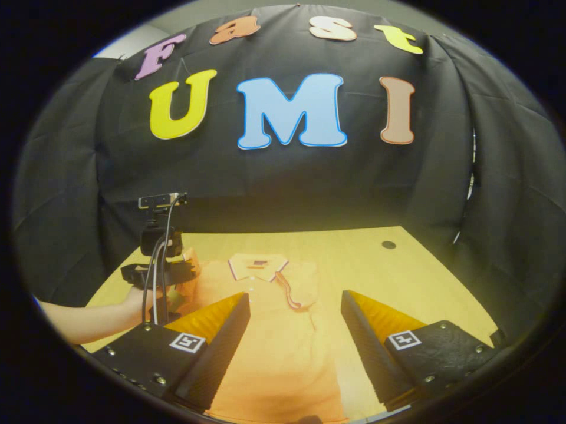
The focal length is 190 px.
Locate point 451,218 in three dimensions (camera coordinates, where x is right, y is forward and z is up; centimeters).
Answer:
(70.0, 54.6, -2.5)

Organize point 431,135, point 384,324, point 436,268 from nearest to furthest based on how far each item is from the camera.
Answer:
1. point 384,324
2. point 436,268
3. point 431,135

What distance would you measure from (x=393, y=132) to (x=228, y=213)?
68.8 centimetres

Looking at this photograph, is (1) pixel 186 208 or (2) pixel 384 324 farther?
(1) pixel 186 208

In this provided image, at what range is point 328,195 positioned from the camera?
650 mm

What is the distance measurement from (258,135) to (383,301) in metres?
0.65

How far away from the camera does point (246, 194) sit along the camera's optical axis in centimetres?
65.3

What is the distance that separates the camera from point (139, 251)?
1.909 feet

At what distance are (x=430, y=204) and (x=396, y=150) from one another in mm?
295

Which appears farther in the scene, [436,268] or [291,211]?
[291,211]

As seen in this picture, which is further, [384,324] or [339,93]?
[339,93]

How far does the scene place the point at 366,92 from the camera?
0.45m

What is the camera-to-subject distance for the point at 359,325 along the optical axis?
91 millimetres

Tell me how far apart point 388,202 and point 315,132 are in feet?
1.38

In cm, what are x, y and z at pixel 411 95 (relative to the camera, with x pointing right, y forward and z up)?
(44.7, 42.0, 48.8)

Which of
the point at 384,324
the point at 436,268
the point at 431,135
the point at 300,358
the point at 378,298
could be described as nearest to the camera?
the point at 384,324

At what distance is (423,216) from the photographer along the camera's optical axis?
0.63 metres

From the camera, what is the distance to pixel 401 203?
0.66 m

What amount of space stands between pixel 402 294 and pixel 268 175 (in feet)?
1.90

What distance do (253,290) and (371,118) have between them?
27.02 inches

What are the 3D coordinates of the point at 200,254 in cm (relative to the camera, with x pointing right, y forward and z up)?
(-29.0, 59.2, -16.5)

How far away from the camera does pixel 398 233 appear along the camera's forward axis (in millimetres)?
659

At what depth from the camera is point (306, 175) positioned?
0.61m
